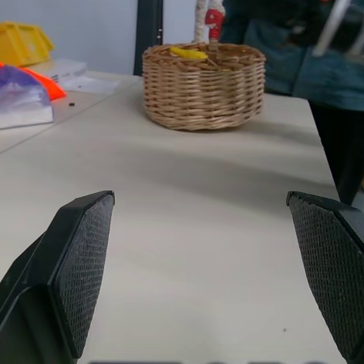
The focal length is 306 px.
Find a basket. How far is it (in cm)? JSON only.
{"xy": [204, 85], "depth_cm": 42.4}
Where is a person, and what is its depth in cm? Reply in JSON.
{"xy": [296, 55], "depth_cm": 71.5}
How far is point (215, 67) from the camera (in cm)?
41.6
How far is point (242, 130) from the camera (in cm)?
47.3
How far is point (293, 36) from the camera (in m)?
0.32
